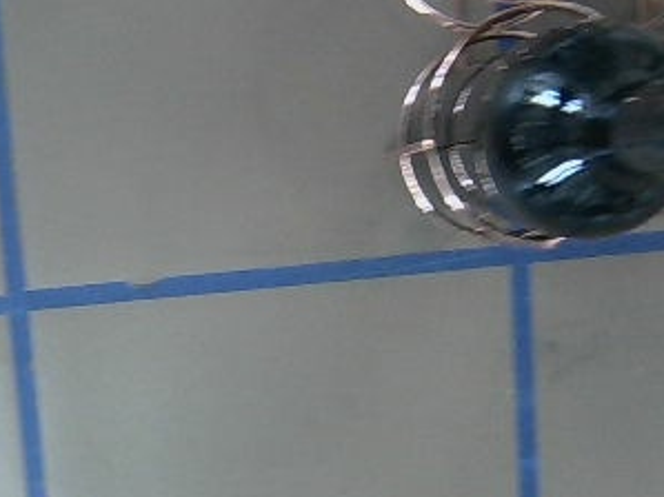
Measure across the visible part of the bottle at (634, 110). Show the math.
Actual size ≈ 6.4 cm
Edge pixels: (634, 29), (634, 227)
Size in pixels = 227 − 29 = 198 px
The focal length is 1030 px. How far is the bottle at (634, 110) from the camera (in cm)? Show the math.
Distance = focal length × actual size ÷ size in pixels = 1030 × 6.4 ÷ 198 = 33.3 cm
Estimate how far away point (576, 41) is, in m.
0.332
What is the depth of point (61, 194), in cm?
49.0
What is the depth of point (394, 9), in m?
0.481
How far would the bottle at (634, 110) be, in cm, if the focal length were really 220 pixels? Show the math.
Distance = focal length × actual size ÷ size in pixels = 220 × 6.4 ÷ 198 = 7.1 cm
